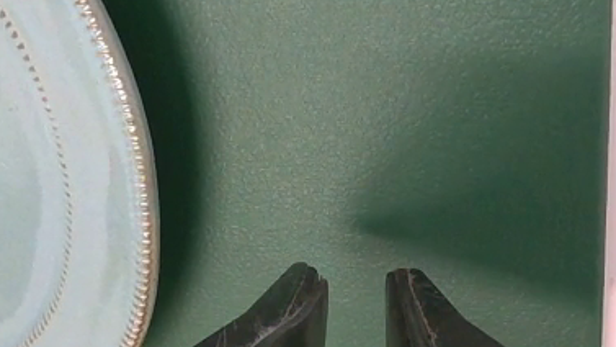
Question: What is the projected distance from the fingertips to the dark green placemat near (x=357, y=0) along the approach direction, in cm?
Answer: 4.5

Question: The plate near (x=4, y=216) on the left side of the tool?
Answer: Yes

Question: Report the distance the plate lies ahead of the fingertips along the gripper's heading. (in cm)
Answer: 3.3

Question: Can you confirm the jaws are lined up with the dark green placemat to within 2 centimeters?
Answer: No

